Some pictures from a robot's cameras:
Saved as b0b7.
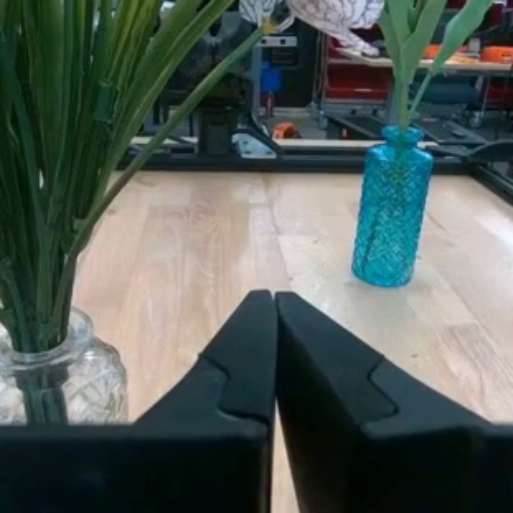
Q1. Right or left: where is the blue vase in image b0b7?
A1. right

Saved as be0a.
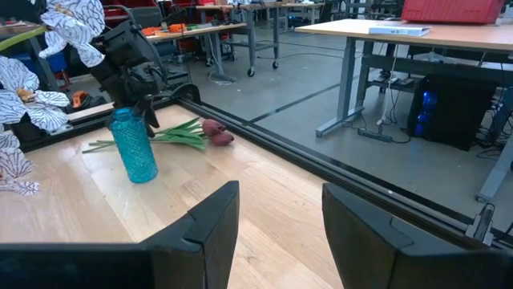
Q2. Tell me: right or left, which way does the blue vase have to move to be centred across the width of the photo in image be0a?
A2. right

